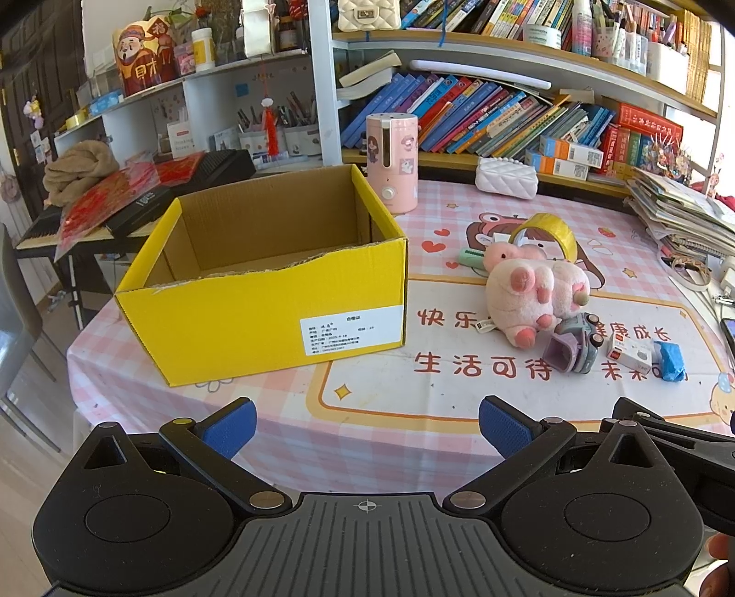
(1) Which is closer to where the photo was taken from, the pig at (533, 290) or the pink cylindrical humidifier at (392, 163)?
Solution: The pig.
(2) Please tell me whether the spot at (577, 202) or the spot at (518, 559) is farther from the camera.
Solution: The spot at (577, 202).
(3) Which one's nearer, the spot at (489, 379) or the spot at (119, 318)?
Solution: The spot at (489, 379).
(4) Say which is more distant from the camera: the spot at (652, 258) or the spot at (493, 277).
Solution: The spot at (652, 258).
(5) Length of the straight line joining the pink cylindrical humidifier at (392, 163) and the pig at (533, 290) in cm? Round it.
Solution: 31 centimeters.
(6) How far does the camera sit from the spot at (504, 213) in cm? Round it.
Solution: 55 centimeters.
